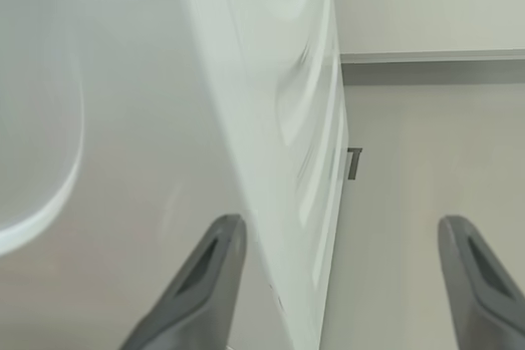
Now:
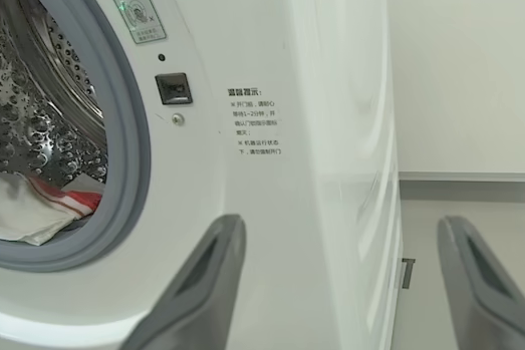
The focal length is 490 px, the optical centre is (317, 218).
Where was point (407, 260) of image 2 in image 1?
[353, 149]
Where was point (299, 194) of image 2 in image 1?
[175, 53]
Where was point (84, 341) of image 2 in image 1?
out of view
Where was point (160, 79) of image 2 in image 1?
out of view
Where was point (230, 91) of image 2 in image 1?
out of view
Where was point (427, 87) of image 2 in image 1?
out of view
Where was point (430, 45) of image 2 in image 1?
out of view
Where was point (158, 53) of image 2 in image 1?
out of view
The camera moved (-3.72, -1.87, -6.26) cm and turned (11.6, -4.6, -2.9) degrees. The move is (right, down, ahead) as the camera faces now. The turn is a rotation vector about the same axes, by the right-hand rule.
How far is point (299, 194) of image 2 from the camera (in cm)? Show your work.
Match in image 1: (175, 53)
Lens distortion: small
Without the rotation = (175, 53) rotated by (-11.6, 4.6, 2.9) degrees = (228, 154)
Shift in x = 228 - 299 = -71 px
Pixels from centre = 228 - 317 = -89 px
Depth = (focal length * move right - pixels from centre * move ahead) / shift = (490 * (-3.72) - (-89) * (-6.26)) / (-71) = (-1822.8 - 557.14) / (-71) = -2379.94 / (-71) = 33.5 cm
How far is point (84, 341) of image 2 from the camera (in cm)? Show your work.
Match in image 1: out of view, so can't triangulate
Estimated depth: about 47.3 cm
